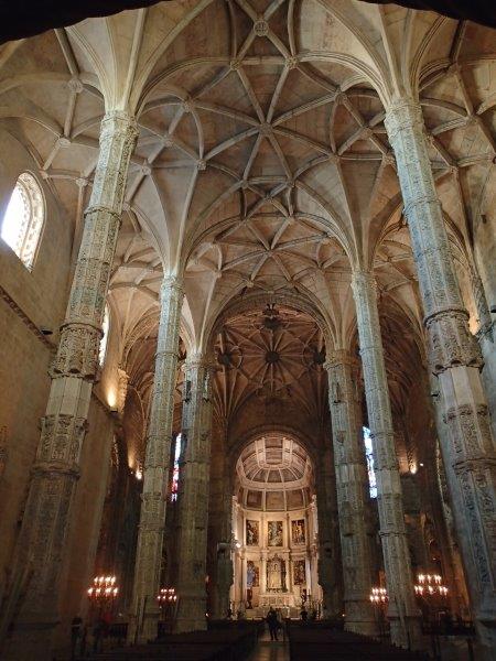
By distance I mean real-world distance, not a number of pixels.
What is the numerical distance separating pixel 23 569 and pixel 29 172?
14.1 metres

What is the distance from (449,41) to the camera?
48.6ft

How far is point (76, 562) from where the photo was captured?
20547mm

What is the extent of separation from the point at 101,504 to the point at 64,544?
17.2 meters

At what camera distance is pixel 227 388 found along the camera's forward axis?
41.5m

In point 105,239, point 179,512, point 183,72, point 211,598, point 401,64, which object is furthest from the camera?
point 211,598

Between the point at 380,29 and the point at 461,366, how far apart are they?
9986 millimetres

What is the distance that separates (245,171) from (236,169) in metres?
0.40

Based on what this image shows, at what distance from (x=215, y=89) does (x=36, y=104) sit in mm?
6045

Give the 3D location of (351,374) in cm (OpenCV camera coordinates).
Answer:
(532, 225, 2575)

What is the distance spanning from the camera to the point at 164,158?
20.1 m

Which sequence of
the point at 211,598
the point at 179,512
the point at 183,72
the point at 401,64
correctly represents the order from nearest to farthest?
the point at 401,64, the point at 183,72, the point at 179,512, the point at 211,598

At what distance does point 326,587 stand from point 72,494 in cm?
2980

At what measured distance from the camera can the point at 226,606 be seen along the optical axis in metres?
36.1

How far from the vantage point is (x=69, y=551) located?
1962 cm

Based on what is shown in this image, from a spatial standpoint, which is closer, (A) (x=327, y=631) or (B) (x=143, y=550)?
(B) (x=143, y=550)

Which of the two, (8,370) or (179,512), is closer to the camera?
(8,370)

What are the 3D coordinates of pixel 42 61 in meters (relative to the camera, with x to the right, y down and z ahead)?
(-6.11, -8.01, 14.82)

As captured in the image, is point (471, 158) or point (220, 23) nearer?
point (220, 23)

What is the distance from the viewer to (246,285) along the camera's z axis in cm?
2839

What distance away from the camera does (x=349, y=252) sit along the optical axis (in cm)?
2091

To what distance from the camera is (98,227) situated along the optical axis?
10.9 m

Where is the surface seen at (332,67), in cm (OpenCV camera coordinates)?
(286, -891, 1691)
